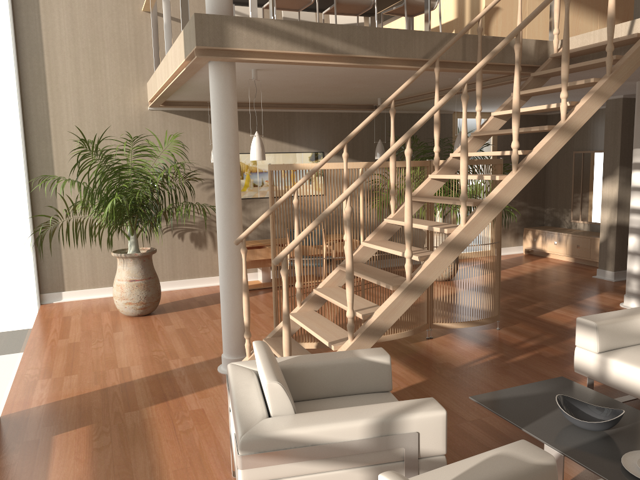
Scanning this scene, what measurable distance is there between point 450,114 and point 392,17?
1.90 meters

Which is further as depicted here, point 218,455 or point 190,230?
point 190,230

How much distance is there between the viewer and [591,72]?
5.08m

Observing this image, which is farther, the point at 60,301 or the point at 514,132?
the point at 60,301

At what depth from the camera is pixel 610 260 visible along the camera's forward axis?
24.2 feet

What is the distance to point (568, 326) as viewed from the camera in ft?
17.8

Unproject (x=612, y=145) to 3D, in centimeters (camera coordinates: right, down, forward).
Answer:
(381, -123, 722)

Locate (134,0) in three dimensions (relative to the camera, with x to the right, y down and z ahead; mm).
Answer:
(-2301, -2976, 6883)

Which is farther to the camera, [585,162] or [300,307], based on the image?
[585,162]

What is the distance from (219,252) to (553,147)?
2.57m

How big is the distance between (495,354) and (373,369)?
205cm

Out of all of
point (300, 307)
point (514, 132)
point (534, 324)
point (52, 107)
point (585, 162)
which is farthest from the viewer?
point (585, 162)

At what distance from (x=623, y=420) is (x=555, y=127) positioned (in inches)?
79.9

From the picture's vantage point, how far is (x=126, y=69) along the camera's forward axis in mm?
6940

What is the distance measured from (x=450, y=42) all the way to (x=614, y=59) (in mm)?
1228

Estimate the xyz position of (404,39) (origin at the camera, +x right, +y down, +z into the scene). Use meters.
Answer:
(0.69, -1.64, 4.51)

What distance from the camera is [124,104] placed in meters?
6.98

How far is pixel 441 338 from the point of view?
16.9 feet

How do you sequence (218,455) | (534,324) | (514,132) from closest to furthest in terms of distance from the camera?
(218,455) < (514,132) < (534,324)

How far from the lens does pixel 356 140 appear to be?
8.26 meters

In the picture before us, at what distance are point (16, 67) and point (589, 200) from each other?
27.3 feet

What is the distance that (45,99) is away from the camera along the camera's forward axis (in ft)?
21.8

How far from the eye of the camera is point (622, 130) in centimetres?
710
